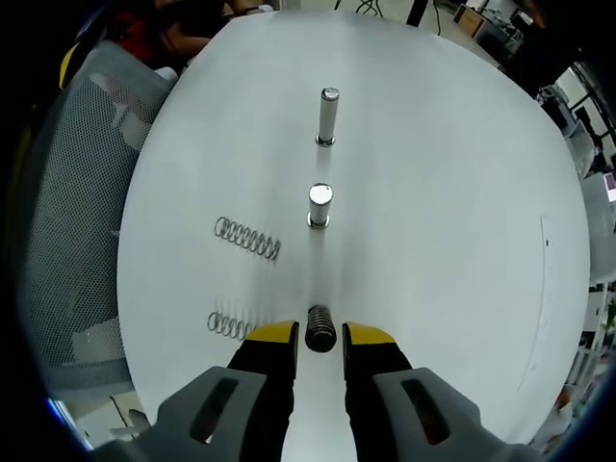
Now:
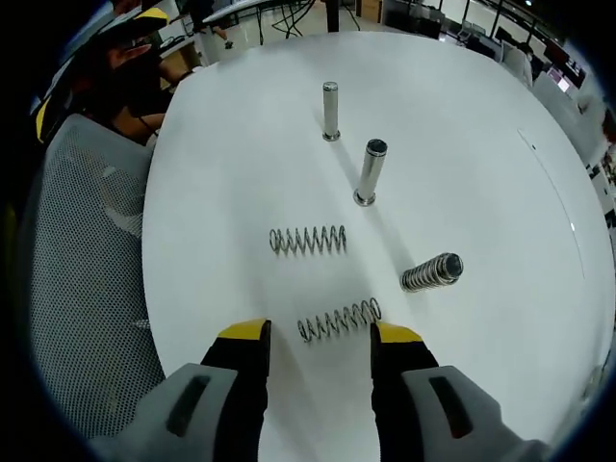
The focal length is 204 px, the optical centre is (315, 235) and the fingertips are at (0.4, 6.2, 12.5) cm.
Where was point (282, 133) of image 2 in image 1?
[281, 118]
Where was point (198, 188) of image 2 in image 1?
[188, 148]
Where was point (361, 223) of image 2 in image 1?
[302, 243]
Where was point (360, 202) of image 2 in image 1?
[310, 223]
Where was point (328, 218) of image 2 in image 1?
[274, 227]
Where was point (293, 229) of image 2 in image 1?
[237, 225]
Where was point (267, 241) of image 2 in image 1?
[216, 225]
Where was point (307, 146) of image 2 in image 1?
[296, 143]
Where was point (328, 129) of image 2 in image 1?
[322, 133]
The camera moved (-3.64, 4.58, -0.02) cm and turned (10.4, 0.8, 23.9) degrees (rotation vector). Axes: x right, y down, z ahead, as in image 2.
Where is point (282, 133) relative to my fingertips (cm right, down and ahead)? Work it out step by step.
In image 1: (281, 118)
Lens distortion: noticeable, but triangulation still works here
With the camera's turn undone = (281, 118) rotated by (-10.4, -0.8, -23.9) degrees = (247, 184)
Shift in y = 184 - 133 = 51 px
Pixels from centre = 184 - 235 = -51 px
Depth = (focal length * move down - pixels from centre * move ahead) / shift = (204 * 4.58 - (-51) * (-0.02)) / 51 = (934.32 - 1.02) / 51 = 933.3 / 51 = 18.3 cm
Right of the camera ~ -3.3 cm
Down from the camera ~ -10.1 cm
Offset = (right, down, depth) - fingertips = (-3.3, -10.1, 18.3) - (0.4, 6.2, 12.5) = (-3.7, -16.3, 5.8) cm
Would the fingertips close on that exact spot? no
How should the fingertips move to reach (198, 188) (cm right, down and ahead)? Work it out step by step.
In image 1: (188, 148)
Lens distortion: noticeable, but triangulation still works here
With the camera's turn undone = (188, 148) rotated by (-10.4, -0.8, -23.9) degrees = (172, 244)
Shift in y = 244 - 188 = 56 px
Pixels from centre = 244 - 235 = 9 px
Depth = (focal length * move down - pixels from centre * move ahead) / shift = (204 * 4.58 - 9 * (-0.02)) / 56 = (934.32 - (-0.18)) / 56 = 934.5 / 56 = 16.7 cm
Right of the camera ~ -11.1 cm
Down from the camera ~ -4.5 cm
Offset = (right, down, depth) - fingertips = (-11.1, -4.5, 16.7) - (0.4, 6.2, 12.5) = (-11.5, -10.7, 4.2) cm
Would the fingertips close on that exact spot? no
